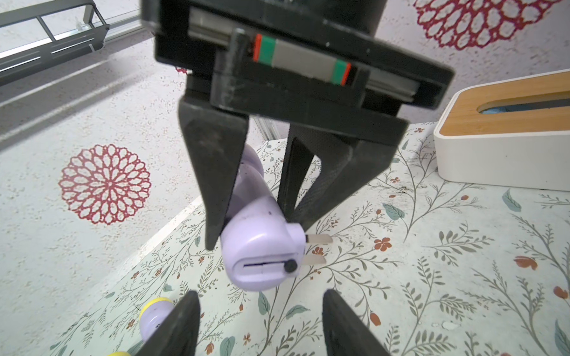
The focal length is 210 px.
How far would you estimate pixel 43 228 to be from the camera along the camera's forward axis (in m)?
0.37

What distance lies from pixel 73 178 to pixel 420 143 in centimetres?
64.9

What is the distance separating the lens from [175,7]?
54 mm

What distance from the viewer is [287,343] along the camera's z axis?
0.21 m

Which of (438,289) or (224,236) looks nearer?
(224,236)

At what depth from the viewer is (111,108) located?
1.428 ft

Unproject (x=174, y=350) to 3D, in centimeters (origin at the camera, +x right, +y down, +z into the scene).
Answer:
(-3.5, 5.1, 6.4)

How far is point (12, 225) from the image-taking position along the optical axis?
34.1 cm

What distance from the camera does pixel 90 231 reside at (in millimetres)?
420

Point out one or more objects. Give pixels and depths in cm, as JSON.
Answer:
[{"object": "silver rail", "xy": [300, 59], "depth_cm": 6.1}]

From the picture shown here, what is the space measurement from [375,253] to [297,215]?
0.18 meters

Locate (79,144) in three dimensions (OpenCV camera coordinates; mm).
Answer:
(-424, -64, 401)

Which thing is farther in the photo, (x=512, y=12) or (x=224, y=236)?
(x=512, y=12)

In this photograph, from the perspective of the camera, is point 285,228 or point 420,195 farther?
point 420,195

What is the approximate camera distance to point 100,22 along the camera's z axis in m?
0.37

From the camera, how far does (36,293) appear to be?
0.37m

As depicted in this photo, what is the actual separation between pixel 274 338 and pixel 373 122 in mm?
228

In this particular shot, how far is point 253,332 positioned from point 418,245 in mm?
195
